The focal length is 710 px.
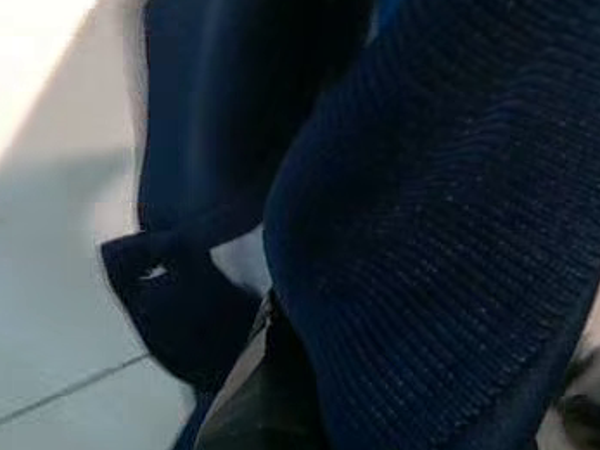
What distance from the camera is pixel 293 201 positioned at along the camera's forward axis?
0.213 ft

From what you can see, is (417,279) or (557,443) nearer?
(417,279)

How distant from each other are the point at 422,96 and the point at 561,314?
0.02 m

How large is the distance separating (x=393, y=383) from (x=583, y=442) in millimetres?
534

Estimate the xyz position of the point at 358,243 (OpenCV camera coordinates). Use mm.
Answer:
(5, 2, 62)

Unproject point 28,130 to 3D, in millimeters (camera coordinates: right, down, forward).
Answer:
(-320, -111, 816)

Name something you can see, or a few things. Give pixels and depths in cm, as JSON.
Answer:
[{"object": "navy knit fabric", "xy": [462, 156], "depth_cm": 5.7}]

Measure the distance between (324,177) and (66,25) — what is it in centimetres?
88.2

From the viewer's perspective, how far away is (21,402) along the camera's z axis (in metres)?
0.74

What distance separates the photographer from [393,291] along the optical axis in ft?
0.20

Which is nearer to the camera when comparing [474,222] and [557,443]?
[474,222]

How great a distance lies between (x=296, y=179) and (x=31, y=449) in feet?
2.48

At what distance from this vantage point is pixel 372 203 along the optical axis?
0.06m

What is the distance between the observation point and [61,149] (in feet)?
2.68

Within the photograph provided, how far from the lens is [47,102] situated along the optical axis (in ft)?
2.72

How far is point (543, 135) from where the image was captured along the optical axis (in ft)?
0.19

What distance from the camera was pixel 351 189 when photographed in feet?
0.20
